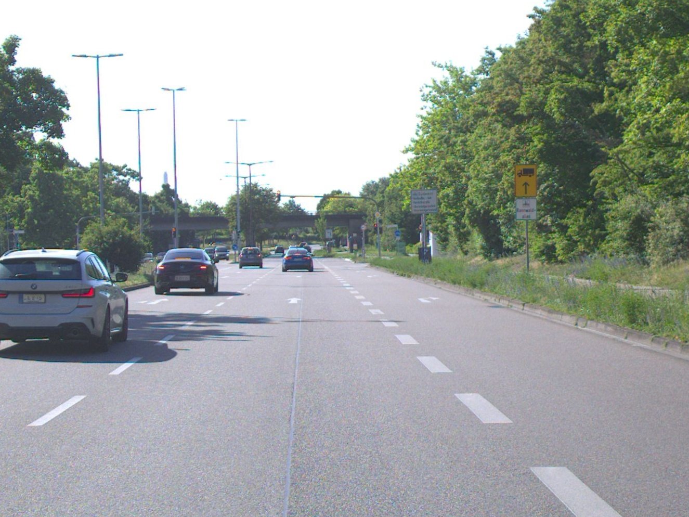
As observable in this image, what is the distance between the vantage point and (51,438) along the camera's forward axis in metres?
14.3

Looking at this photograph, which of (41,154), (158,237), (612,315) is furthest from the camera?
(158,237)

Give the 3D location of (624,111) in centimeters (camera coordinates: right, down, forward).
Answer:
(903, -471, 5748)

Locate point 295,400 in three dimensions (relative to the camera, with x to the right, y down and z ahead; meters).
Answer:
(-0.49, 1.41, 17.80)

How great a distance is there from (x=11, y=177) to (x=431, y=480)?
3330 centimetres

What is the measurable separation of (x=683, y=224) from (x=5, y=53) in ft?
71.0

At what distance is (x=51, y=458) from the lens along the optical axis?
1292cm

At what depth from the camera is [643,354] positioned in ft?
80.5

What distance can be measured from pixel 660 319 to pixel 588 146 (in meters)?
37.4

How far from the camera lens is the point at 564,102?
65266mm

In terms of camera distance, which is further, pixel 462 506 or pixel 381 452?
pixel 381 452

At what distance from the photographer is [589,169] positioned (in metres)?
64.9

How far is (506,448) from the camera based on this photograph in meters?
13.4

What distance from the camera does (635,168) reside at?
2265 inches

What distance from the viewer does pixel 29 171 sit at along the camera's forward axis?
42.8m

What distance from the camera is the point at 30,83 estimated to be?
140 feet

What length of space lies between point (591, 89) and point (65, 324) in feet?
143

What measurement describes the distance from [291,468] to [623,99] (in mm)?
46576

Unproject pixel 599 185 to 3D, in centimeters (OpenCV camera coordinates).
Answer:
(940, -264, 6556)

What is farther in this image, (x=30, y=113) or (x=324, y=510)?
(x=30, y=113)

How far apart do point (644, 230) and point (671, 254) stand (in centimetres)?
381

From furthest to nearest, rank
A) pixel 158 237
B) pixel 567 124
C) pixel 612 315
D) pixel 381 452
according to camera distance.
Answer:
pixel 158 237 → pixel 567 124 → pixel 612 315 → pixel 381 452

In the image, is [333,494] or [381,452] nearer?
[333,494]
